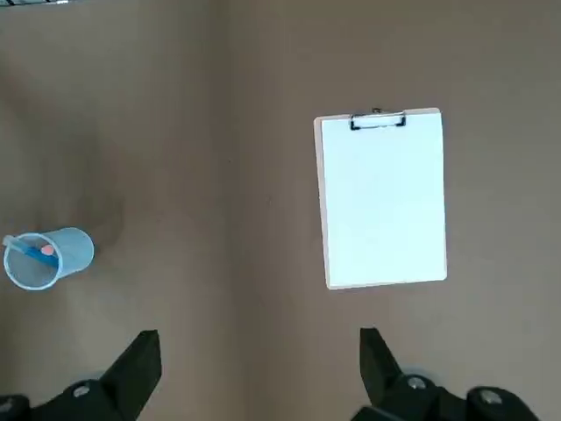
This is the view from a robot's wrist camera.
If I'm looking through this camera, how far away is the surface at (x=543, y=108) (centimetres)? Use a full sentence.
From the lens, the surface at (x=543, y=108) is about 59.6 centimetres away.

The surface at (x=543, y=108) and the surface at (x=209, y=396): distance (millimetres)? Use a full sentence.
The actual distance between the surface at (x=543, y=108) and the surface at (x=209, y=396) is close to 802 millimetres.

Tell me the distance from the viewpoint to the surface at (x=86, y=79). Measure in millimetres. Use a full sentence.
The z-distance from the camera to the surface at (x=86, y=79) is 591 millimetres.

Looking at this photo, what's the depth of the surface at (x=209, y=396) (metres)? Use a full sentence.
The surface at (x=209, y=396) lies at roughly 0.636 metres from the camera.

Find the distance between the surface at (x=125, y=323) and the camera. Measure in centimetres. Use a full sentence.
The depth of the surface at (x=125, y=323) is 62.6 centimetres.

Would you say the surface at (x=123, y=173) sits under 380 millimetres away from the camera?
No

